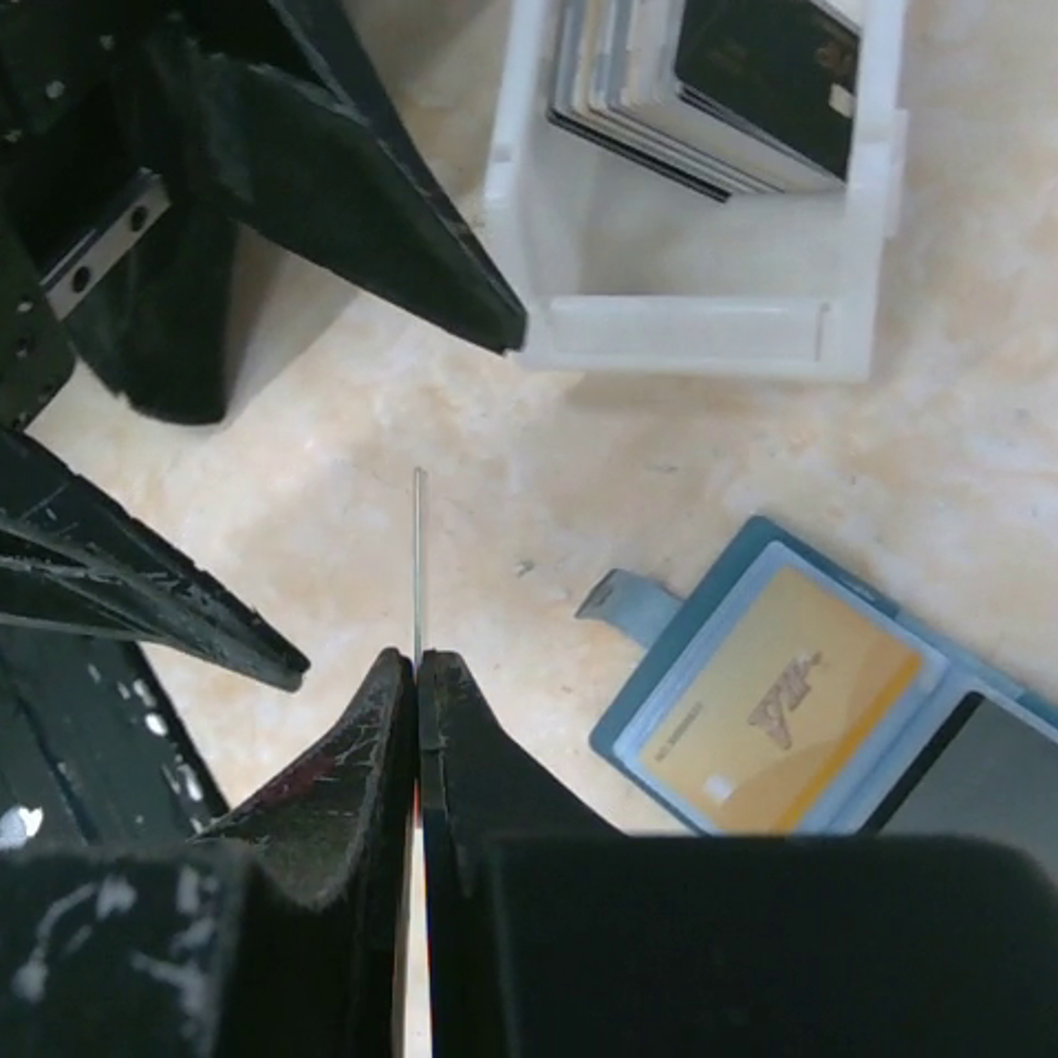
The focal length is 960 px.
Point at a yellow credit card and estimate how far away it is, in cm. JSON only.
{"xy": [810, 673], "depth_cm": 31.5}
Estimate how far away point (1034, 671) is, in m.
0.299
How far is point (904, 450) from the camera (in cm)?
32.2
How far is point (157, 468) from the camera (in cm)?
44.5
